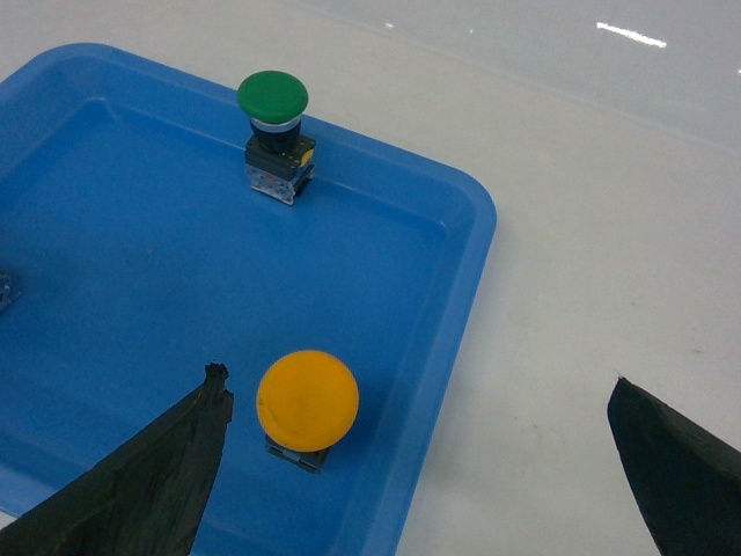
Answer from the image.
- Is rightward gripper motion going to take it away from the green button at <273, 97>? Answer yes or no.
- Yes.
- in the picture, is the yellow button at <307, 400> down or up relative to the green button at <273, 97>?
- Down.
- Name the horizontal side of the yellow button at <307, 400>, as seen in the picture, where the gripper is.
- Right.
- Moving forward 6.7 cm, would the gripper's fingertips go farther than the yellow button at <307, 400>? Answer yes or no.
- Yes.
